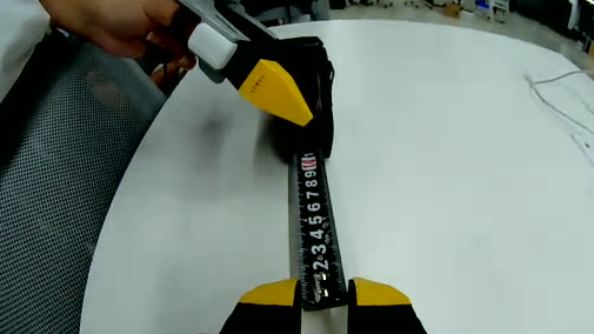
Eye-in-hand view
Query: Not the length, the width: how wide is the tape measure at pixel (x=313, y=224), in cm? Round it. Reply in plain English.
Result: A grasp on the tape measure at pixel (x=313, y=224) requires a jaw opening of about 2 cm.
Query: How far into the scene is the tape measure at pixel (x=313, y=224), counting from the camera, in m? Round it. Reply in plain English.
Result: The distance between the lens and the tape measure at pixel (x=313, y=224) is 0.13 m.
